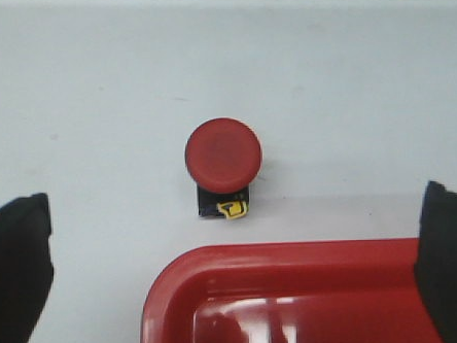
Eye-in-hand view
Q: Any idea how wide the red button is?
A: 3.7 centimeters
Q: Do you think the red tray or the red button is closer to the camera?
A: The red button
